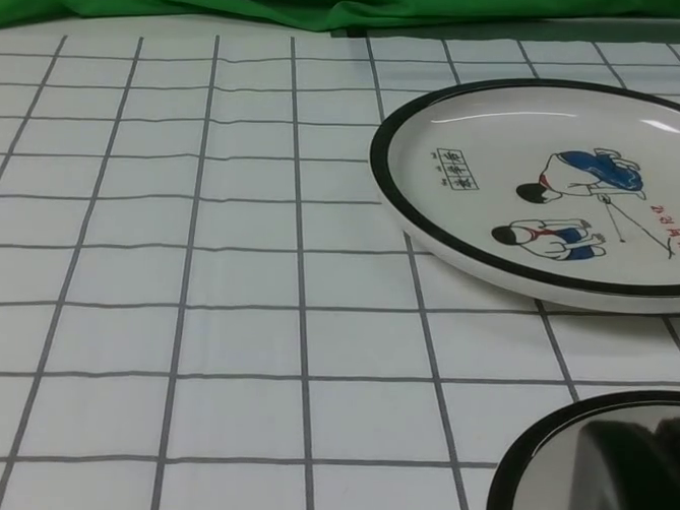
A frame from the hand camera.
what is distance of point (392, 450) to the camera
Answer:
30.0 cm, roughly.
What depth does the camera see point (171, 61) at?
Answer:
Roughly 53.9 cm from the viewpoint.
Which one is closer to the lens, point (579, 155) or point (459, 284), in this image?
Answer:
Point (459, 284) sits closer.
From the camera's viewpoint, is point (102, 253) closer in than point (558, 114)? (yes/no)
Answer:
yes
